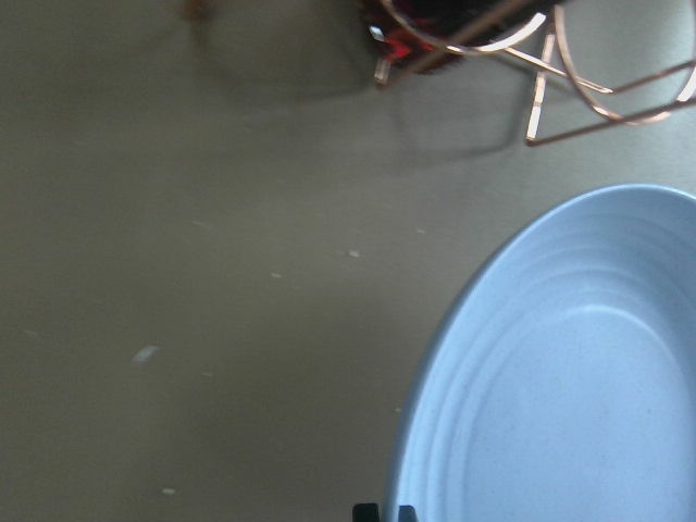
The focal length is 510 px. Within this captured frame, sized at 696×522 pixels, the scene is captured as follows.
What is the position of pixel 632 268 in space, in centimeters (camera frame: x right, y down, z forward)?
(11.5, 0.2, 20.5)

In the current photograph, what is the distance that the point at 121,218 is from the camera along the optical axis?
0.670ft

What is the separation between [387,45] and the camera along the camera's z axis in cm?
22.9

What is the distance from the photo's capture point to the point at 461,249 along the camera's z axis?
0.853ft

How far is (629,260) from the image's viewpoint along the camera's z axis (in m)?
0.203

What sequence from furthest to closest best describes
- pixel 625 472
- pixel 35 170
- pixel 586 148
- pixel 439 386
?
pixel 586 148 → pixel 625 472 → pixel 35 170 → pixel 439 386

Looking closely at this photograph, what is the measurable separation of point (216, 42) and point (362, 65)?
0.067m

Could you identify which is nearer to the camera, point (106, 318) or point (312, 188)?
point (106, 318)

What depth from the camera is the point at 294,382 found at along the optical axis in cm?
23.1

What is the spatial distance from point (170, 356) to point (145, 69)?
0.389 ft

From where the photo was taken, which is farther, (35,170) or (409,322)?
(409,322)

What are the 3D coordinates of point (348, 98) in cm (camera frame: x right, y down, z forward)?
(0.0, -7.7, 23.6)

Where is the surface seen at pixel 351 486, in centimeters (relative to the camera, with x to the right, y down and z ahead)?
(0.2, 10.7, 24.3)

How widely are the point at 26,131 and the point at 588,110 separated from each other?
27.8 cm

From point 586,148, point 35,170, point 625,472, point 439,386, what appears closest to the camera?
point 439,386

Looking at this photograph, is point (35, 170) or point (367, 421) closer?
point (35, 170)

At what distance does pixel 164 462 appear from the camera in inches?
8.37

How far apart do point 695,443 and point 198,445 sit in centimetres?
22.4

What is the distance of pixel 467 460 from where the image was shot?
0.181 m

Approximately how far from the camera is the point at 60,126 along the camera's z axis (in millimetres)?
196

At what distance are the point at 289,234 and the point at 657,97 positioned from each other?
24.2 centimetres

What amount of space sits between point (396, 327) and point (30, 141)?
17.4cm

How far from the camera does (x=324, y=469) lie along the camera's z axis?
0.780ft
